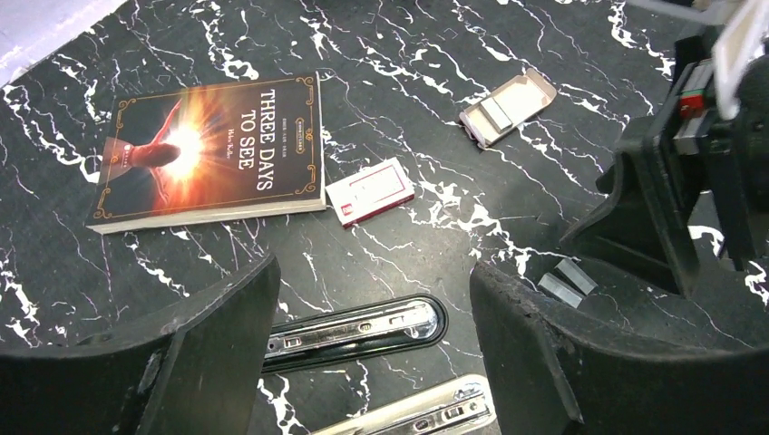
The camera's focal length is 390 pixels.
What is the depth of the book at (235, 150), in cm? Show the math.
Real span ≈ 20.8 cm
Opposite edges: (102, 164), (321, 141)
Span in the image = √((321 - 102)² + (164 - 141)²) = 220 px
Depth = focal length · real span / span in the image = 390 · 20.8 / 220 = 36.9 cm
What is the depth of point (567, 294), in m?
0.311
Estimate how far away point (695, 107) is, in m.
0.165
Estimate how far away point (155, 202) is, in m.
0.341
